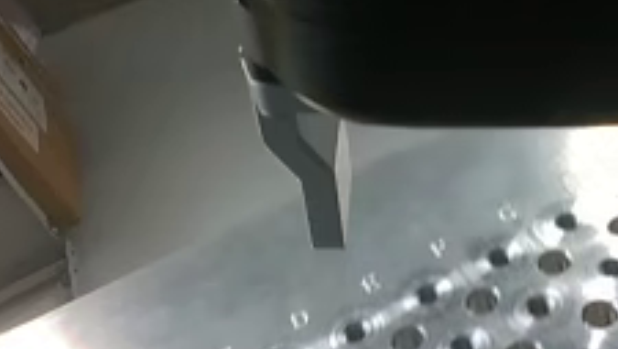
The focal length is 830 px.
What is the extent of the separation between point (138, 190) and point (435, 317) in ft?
4.666

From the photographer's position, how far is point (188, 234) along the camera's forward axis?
1.433 m

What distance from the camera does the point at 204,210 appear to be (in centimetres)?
147.2

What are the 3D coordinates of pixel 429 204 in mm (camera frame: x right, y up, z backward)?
(33, -8, -227)

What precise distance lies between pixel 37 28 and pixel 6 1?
20.6 centimetres

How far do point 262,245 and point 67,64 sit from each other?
1962mm

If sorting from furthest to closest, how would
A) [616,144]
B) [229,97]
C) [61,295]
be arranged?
[229,97] > [61,295] > [616,144]

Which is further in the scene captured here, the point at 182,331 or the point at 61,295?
the point at 61,295

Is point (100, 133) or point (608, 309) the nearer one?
point (608, 309)

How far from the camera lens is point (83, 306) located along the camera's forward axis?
0.246 metres

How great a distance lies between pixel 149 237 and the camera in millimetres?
1462

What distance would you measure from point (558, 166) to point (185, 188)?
53.09 inches

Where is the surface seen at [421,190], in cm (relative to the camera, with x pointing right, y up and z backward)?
(3.2, -0.5, -23.3)

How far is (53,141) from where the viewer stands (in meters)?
1.594

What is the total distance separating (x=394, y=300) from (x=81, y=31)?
2155mm

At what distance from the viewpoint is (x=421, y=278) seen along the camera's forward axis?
8.15 inches

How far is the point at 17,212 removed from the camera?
4.688 ft

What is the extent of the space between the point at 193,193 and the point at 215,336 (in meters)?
1.309

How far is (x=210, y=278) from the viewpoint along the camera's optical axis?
0.236 metres

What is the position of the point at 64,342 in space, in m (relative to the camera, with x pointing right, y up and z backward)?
(-0.065, -0.046, -0.237)

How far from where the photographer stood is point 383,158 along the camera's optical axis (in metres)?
0.250

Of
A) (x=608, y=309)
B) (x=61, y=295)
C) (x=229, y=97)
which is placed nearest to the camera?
(x=608, y=309)

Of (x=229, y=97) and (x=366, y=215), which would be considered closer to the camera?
(x=366, y=215)
